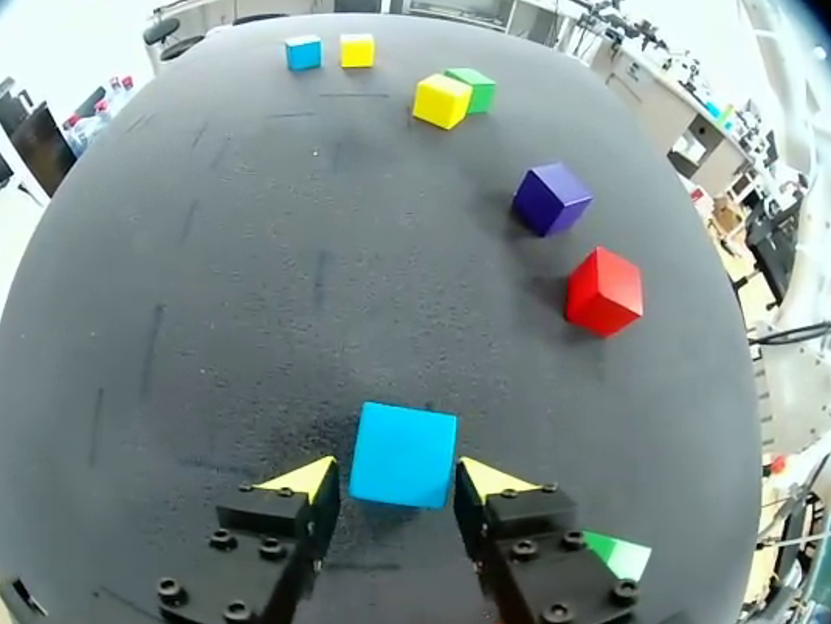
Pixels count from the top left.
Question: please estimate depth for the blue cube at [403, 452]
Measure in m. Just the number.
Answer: 0.094

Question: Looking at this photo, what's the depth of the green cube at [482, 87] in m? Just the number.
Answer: 0.193

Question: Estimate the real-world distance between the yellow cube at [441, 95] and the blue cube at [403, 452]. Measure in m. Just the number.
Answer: 0.221

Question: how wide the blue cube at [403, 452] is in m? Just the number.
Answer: 0.030

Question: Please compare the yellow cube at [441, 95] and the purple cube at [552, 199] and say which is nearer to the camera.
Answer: purple cube

